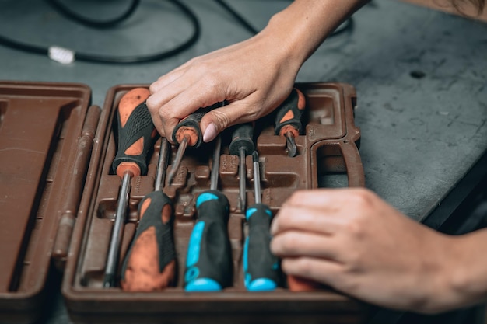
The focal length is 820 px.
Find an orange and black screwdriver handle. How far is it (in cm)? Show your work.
Pixel: (151, 247)
Edges: (144, 290), (161, 190)
Span in pixels = √((161 − 144)² + (290 − 190)²) = 101 px
True span ≈ 8.3 cm
Depth = focal length × true span / span in pixels = 820 × 8.3 / 101 = 67.4 cm
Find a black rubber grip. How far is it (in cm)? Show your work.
Pixel: (209, 245)
Edges: (206, 290), (214, 190)
Span in pixels = √((214 − 206)² + (290 − 190)²) = 100 px
True span ≈ 8.2 cm
Depth = focal length × true span / span in pixels = 820 × 8.2 / 100 = 67.2 cm
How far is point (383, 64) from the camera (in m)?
0.985
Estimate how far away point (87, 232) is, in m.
0.708
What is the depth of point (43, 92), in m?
0.842
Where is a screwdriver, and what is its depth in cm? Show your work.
Pixel: (128, 164)
Edges: (108, 287), (141, 88)
Span in pixels = √((141 − 108)² + (287 − 88)²) = 202 px
True span ≈ 19.0 cm
Depth = focal length × true span / span in pixels = 820 × 19.0 / 202 = 77.1 cm
